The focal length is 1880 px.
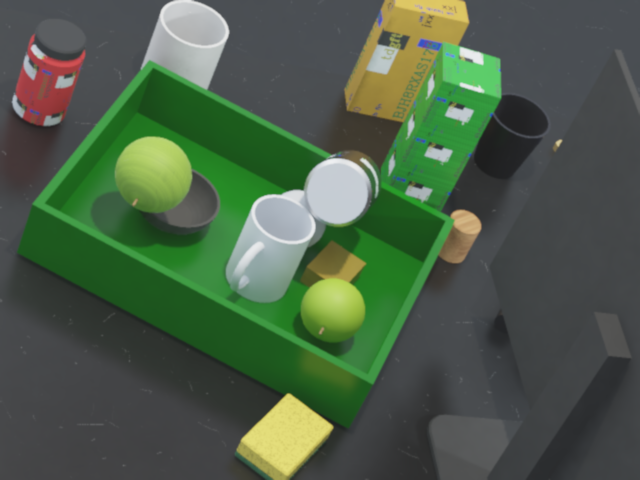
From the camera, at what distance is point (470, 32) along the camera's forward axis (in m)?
4.160

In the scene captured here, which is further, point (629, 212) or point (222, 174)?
point (222, 174)

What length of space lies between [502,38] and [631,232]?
2.415 meters

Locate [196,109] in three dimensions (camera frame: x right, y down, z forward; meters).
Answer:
(-0.144, -0.152, 2.183)

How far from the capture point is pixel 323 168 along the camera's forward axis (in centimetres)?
203.0

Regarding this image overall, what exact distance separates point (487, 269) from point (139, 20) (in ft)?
5.695

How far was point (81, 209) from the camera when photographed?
81.65 inches

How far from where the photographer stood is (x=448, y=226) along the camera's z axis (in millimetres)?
2147

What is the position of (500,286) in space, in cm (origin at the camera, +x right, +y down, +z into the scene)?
(19.9, 5.1, 207.3)

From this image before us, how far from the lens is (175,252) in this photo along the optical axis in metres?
2.076

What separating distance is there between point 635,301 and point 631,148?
0.154 metres

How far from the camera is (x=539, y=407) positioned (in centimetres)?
189.3

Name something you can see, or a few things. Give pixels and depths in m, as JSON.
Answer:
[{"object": "box", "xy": [402, 54], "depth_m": 2.294}, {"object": "jar", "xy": [49, 72], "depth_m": 2.087}]

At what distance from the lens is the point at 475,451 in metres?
2.008

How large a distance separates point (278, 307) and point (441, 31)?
430 millimetres

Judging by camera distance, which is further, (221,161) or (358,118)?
(358,118)

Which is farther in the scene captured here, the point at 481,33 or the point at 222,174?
the point at 481,33

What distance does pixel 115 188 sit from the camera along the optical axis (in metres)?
2.115
